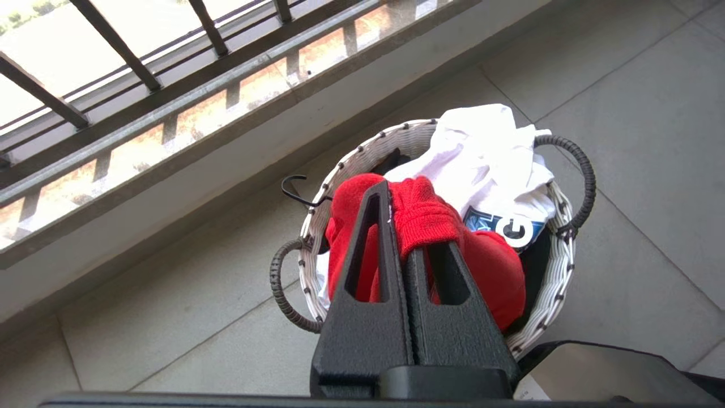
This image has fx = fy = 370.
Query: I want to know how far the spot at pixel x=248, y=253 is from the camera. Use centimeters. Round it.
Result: 86cm
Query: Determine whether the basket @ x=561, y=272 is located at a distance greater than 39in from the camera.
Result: no
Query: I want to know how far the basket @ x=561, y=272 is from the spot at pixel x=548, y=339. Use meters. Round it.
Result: 0.36m
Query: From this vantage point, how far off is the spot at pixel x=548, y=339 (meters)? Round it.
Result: 0.77m
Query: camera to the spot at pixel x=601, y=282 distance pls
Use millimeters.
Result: 806mm
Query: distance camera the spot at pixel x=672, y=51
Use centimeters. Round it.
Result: 99cm
